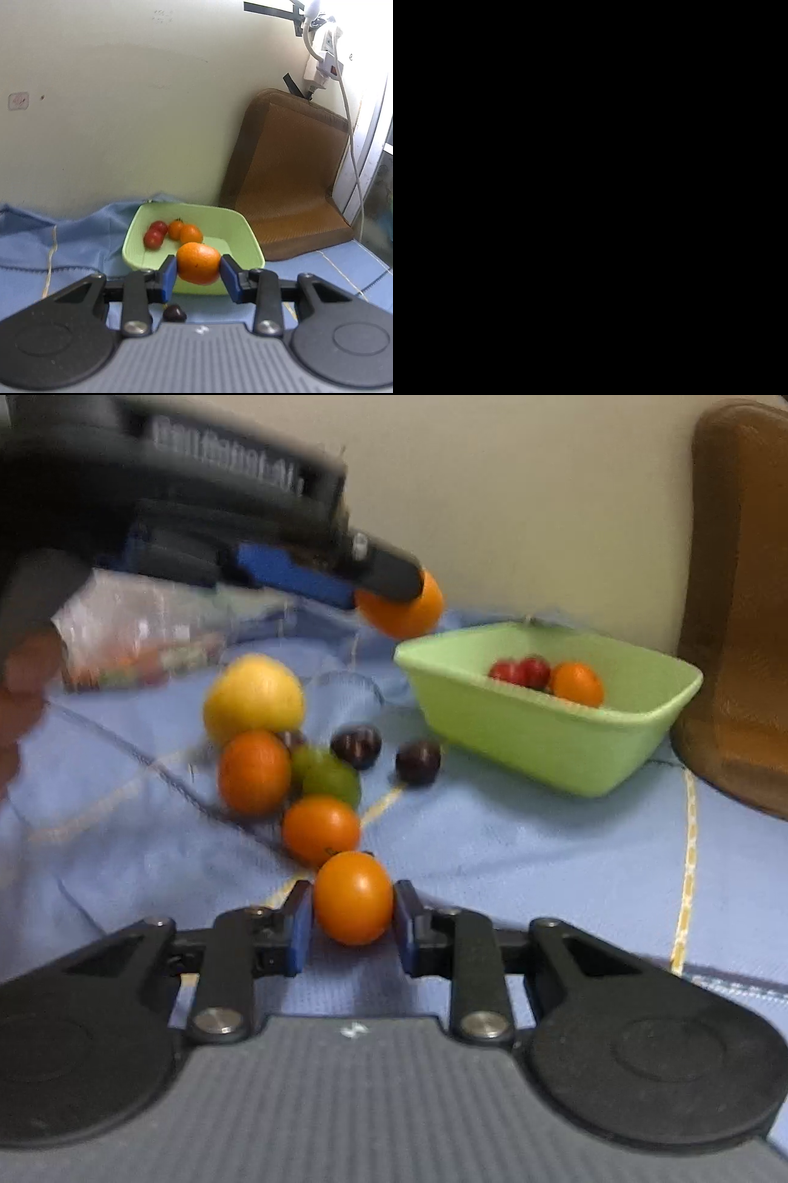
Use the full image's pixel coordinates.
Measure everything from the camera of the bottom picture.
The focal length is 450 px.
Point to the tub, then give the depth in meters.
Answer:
(543, 746), 0.210 meters

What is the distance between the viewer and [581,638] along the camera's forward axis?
30.9cm

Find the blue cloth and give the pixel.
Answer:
[543,867]

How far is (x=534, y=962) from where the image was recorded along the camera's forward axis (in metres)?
0.08

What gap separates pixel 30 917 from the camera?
6.14 inches

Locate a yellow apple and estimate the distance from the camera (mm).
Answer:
(252, 694), 234 mm

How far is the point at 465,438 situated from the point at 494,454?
1.02 inches

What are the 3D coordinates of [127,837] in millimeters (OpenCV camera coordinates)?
(-138, 25, 204)

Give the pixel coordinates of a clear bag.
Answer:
(143, 637)

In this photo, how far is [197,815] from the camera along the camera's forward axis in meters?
0.22

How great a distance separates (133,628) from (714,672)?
52.6 cm

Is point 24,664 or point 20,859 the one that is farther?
point 20,859

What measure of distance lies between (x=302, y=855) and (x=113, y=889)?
3.65 inches

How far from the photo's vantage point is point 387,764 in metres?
0.25

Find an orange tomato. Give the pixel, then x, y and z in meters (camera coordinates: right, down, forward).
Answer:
[353,898], at (-0.011, 0.030, 0.121)

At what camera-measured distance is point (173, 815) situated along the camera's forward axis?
0.22 m

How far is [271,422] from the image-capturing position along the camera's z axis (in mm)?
309

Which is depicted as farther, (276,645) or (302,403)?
(276,645)

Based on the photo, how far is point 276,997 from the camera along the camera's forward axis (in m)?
0.13

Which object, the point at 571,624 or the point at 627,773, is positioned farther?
the point at 571,624

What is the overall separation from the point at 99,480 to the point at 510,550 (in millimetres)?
301

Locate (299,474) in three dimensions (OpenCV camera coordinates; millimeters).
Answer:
(-21, -76, 88)
